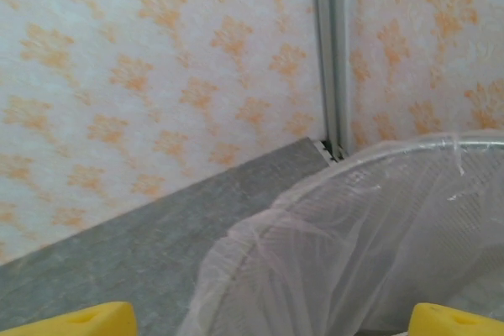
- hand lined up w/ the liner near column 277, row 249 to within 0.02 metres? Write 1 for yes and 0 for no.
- 0
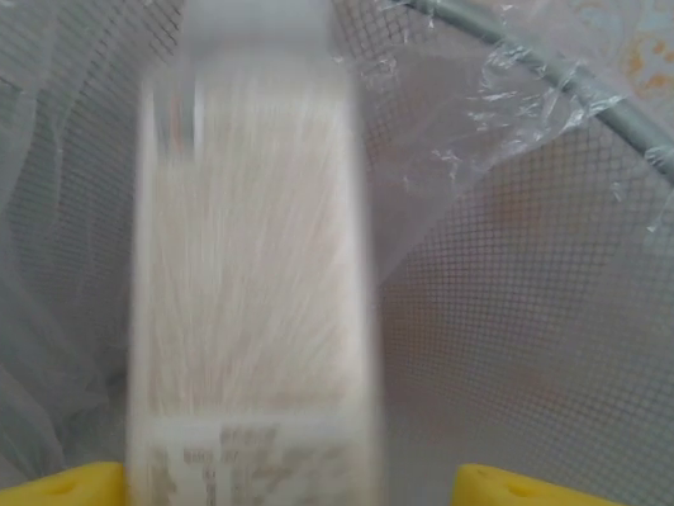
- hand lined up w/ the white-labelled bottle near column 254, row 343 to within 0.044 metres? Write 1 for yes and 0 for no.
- 1
